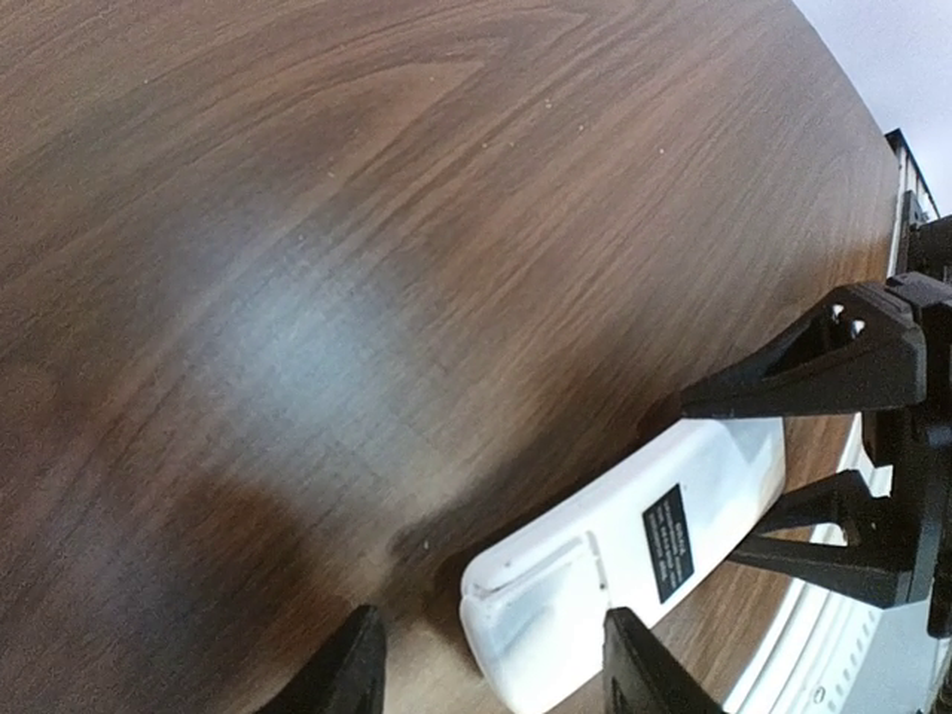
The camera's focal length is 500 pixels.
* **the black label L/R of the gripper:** right
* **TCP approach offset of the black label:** 0.042m
